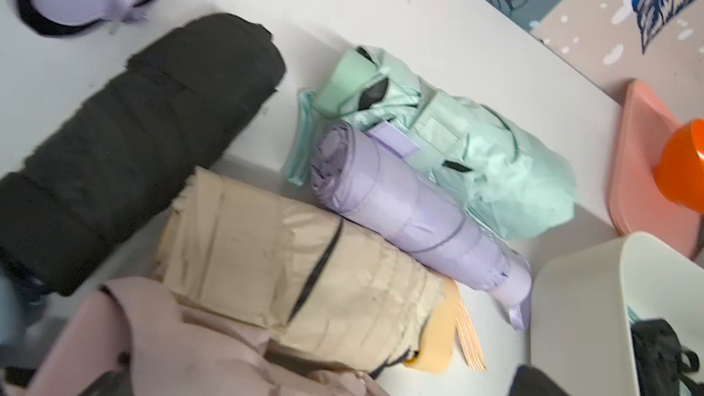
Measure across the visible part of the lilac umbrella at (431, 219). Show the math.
Actual size ≈ 4.1 cm
Opposite edges: (410, 254), (448, 193)
Apparent size = √((448 − 410)² + (254 − 193)²) = 72 px
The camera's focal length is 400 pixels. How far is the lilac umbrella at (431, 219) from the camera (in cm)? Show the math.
Depth = focal length × actual size / apparent size = 400 × 4.1 / 72 = 22.8 cm
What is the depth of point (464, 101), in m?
0.27
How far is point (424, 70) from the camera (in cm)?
36.1
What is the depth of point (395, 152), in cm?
25.5
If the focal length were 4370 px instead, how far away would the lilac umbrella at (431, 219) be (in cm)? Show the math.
Depth = focal length × actual size / apparent size = 4370 × 4.1 / 72 = 248.8 cm
